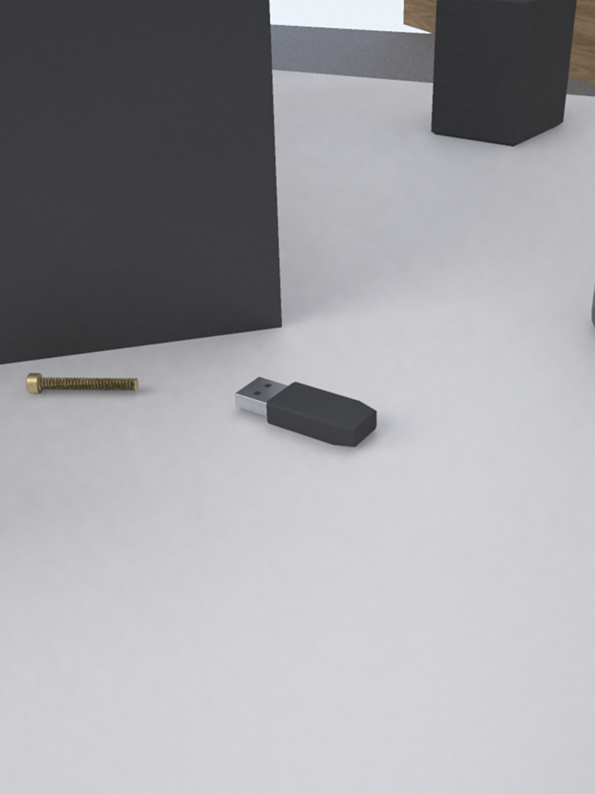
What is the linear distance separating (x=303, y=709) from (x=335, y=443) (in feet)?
0.296

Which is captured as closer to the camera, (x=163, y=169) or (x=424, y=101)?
(x=163, y=169)

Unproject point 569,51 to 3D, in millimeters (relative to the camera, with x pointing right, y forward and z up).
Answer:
(154, 529, 195)

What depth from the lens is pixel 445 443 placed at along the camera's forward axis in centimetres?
25.3

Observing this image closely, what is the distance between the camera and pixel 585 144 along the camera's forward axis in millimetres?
512

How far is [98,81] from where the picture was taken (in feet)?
0.877

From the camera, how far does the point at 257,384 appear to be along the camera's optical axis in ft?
0.892

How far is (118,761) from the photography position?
0.165 metres

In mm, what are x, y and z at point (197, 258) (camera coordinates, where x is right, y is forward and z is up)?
(-32, 300, 44)

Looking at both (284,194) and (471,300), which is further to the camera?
(284,194)

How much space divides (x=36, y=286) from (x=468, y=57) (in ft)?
1.028

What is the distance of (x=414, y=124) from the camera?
0.562m

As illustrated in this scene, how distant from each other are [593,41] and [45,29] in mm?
3671

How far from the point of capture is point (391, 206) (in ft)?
1.406

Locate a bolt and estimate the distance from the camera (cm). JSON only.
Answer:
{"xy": [77, 383], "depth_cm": 28.0}

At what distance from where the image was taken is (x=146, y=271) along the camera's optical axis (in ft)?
0.977

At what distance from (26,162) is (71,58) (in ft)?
0.106

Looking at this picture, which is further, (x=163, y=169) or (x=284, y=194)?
(x=284, y=194)
